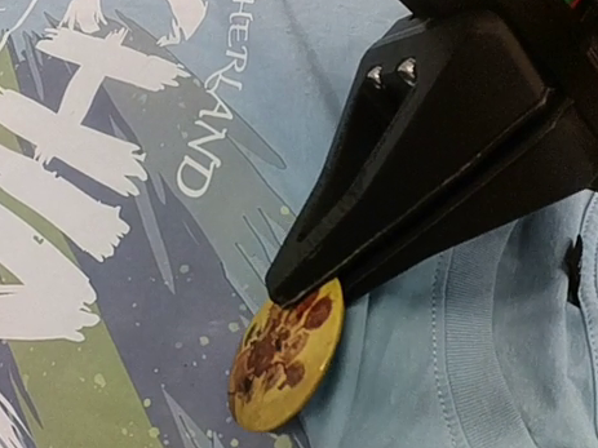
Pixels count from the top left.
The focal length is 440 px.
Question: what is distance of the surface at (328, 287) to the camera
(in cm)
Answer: 9.9 cm.

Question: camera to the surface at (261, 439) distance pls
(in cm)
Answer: 11.8 cm.

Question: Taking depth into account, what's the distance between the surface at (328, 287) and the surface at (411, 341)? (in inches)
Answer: 1.8 in.

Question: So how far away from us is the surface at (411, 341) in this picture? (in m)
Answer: 0.128 m.

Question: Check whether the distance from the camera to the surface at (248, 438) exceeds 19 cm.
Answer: No.

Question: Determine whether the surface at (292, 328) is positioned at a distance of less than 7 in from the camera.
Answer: Yes.

